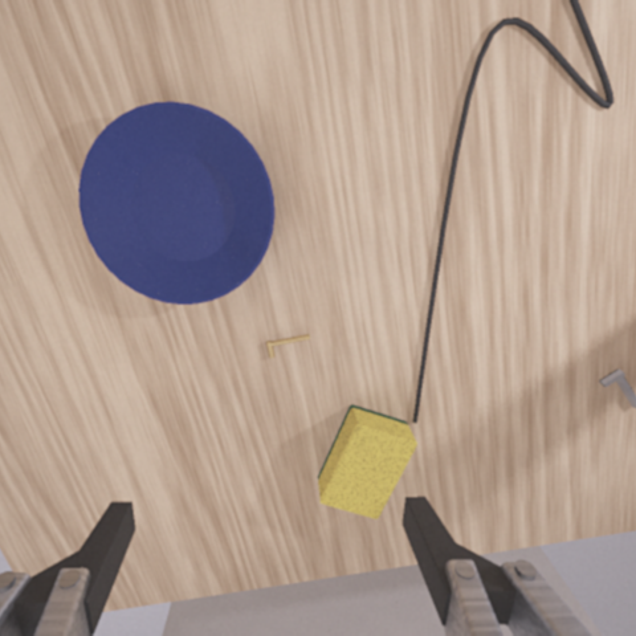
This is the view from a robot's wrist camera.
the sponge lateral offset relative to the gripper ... Right 9cm
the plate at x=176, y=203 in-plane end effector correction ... Left 8cm, up 8cm
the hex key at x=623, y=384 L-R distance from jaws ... Right 34cm
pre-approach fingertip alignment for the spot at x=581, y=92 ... Right 25cm, up 17cm
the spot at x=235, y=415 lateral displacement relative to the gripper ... Left 4cm
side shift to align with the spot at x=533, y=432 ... Right 27cm
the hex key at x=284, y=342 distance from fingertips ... 26cm
